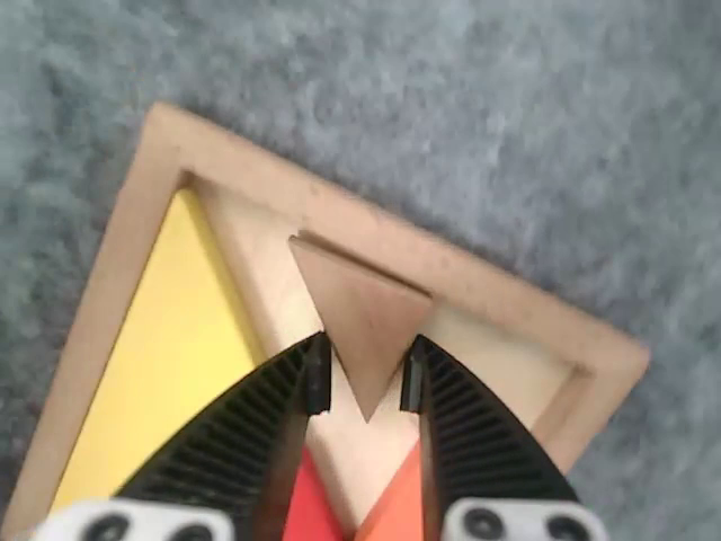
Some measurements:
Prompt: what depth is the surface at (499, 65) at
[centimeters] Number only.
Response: 10.7

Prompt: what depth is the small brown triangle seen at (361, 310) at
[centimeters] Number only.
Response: 11.4

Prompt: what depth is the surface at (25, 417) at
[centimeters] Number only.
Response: 13.4

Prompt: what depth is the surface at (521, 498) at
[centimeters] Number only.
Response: 7.9

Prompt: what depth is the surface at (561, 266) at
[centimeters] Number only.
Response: 12.0

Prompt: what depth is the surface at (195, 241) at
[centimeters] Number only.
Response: 11.2

